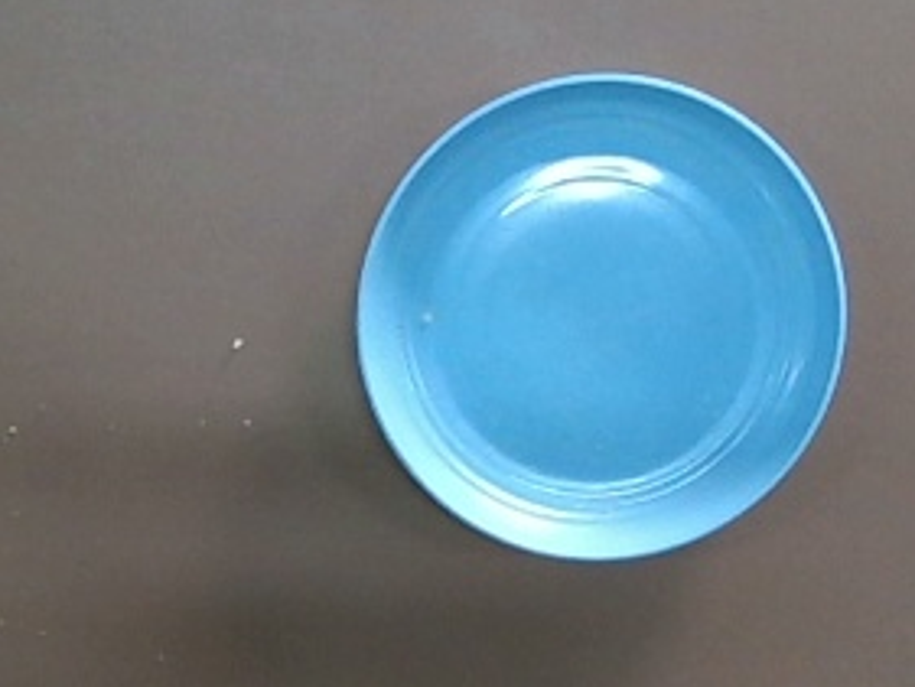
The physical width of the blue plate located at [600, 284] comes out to 0.197 meters.
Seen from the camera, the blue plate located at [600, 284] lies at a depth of 0.526 meters.
